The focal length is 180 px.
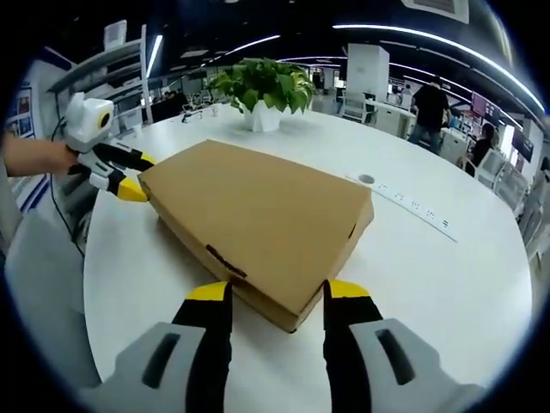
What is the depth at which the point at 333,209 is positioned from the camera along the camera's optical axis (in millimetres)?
147

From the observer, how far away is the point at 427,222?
0.838 ft

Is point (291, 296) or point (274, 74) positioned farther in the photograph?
point (274, 74)

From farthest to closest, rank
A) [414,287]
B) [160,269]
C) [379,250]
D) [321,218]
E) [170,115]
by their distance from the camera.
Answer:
1. [170,115]
2. [379,250]
3. [160,269]
4. [414,287]
5. [321,218]

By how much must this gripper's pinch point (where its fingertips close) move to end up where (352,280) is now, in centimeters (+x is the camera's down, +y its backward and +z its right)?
(3.8, -6.3, 8.2)

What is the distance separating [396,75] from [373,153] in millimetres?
6546

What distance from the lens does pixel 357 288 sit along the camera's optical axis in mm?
87

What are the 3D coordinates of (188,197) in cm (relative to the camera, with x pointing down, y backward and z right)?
(-0.6, -16.7, -8.7)

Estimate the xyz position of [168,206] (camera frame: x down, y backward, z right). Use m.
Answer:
(0.004, -0.159, -0.107)

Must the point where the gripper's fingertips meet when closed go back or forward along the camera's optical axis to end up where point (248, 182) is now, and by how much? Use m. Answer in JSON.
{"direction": "forward", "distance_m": 0.053}

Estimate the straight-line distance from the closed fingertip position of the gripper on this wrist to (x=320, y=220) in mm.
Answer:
49

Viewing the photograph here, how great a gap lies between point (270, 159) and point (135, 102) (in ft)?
19.205

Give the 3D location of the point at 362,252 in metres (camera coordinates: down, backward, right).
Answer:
(0.068, -0.222, 0.119)

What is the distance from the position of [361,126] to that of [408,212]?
2.250 feet

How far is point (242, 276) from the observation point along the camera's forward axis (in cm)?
10.2

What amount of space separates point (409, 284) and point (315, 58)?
689.3 cm

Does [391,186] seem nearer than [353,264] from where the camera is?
No

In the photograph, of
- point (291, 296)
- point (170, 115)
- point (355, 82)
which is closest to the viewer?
point (291, 296)

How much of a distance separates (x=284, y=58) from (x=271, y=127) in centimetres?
676.8

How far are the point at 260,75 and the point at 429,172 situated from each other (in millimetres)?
633

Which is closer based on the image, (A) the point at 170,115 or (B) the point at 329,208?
(B) the point at 329,208

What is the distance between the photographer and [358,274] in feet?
0.640

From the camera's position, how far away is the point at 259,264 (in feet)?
0.354

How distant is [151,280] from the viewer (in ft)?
0.604

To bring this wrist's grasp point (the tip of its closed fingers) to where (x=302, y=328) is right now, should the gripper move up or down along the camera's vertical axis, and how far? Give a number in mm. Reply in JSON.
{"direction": "down", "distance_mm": 71}

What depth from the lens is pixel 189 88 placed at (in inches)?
201.17

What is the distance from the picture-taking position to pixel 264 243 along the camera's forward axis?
122 mm
